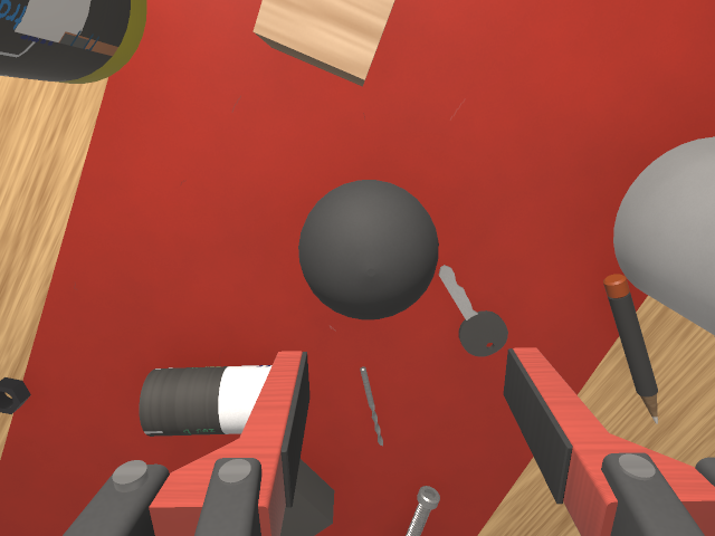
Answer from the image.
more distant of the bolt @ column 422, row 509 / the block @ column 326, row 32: The bolt.
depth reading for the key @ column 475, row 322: 237 mm.
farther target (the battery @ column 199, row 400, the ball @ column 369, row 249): The battery.
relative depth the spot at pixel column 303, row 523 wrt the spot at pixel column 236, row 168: 36 mm.
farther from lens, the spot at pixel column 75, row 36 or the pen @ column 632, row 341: The pen @ column 632, row 341.
